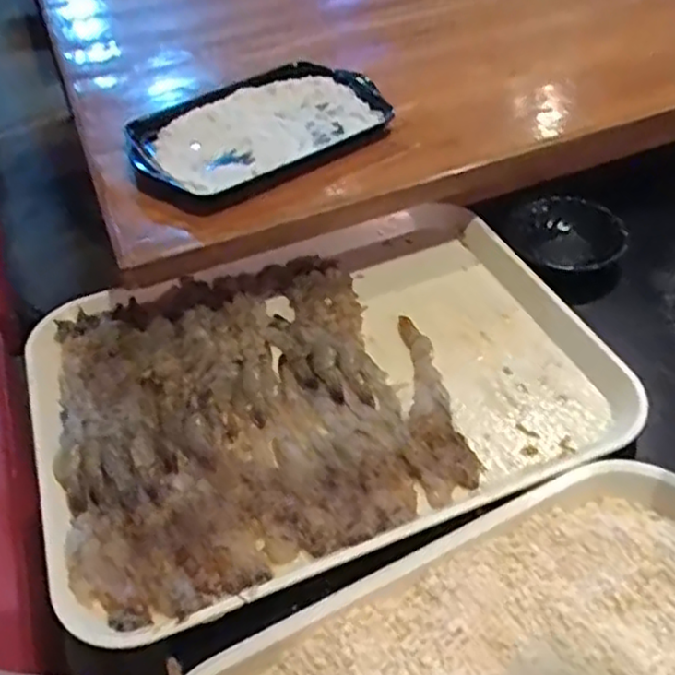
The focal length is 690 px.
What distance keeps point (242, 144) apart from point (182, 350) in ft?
0.544

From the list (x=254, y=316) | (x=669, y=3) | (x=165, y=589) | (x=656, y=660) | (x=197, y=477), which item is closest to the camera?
(x=656, y=660)

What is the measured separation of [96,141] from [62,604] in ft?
1.274

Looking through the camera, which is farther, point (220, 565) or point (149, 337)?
point (149, 337)

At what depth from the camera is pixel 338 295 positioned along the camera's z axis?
1.648 ft

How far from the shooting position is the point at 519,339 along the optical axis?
46.6cm

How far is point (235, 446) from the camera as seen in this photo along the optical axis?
41.5 centimetres

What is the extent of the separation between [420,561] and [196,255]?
23.6 cm

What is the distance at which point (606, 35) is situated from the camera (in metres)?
0.643

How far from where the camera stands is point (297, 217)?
0.475 metres

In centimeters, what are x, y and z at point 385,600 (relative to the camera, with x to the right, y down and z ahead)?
(2.3, 12.7, 33.4)

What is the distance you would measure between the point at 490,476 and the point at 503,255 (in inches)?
7.60

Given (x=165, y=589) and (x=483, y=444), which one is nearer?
(x=165, y=589)

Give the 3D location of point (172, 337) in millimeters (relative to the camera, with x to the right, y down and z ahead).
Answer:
(-114, 0, 480)

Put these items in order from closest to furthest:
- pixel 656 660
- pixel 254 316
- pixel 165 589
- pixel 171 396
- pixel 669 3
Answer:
pixel 656 660
pixel 165 589
pixel 171 396
pixel 254 316
pixel 669 3

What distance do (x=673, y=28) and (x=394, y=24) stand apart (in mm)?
263

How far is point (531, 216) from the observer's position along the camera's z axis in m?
0.547

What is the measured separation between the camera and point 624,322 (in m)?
0.488

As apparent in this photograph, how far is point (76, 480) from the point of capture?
1.295 ft

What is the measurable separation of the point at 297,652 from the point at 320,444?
0.121m

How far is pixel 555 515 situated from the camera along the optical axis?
1.184 feet

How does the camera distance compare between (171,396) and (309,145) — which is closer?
(171,396)

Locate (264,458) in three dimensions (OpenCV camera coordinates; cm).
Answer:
(-4.3, 7.1, 40.6)
